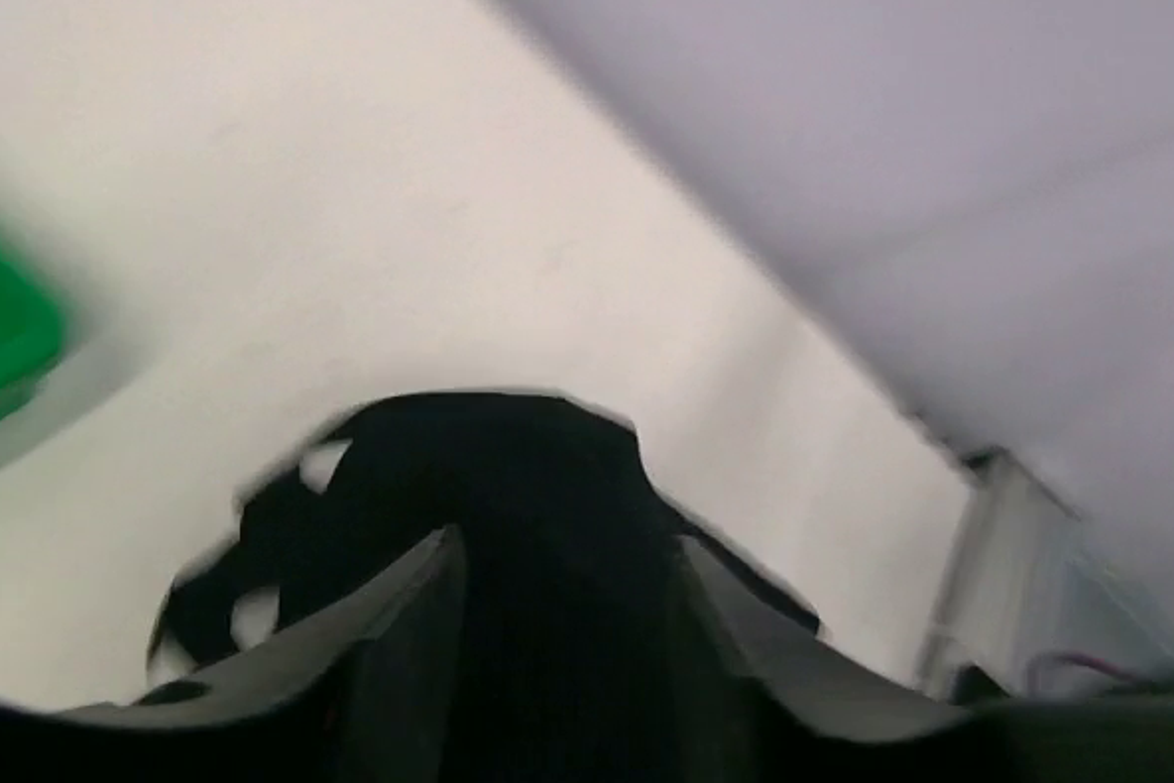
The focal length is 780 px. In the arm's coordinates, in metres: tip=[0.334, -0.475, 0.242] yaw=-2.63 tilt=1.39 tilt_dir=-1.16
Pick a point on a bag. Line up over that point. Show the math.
Bag: pixel (413, 760)
Spot straight below the gripper: (332, 709)
Error right in the picture ≈ -0.027 m (as if seen from straight overhead; perspective puts the point's pixel right of the landing spot)
Error up in the picture ≈ -0.041 m
Picture right, in the arm's axes = (cos(yaw), sin(yaw)) = (cos(-2.63), sin(-2.63)) = (-0.872, -0.490)
Picture up, in the arm's axes = (-sin(yaw), cos(yaw)) = (0.490, -0.872)
Move = error right × picture right + error up × picture up = -0.027 × (-0.872, -0.490) + (-0.041) × (0.490, -0.872) = (0.003, 0.049) m
New position = tip + move = (0.334, -0.475) + (0.003, 0.049) = (0.337, -0.426) m
Distance to move = √(0.003² + 0.049²) = 0.049 m
Lined up to begin with (within 0.02 m)? 0.049 ≥ 0.02, so no
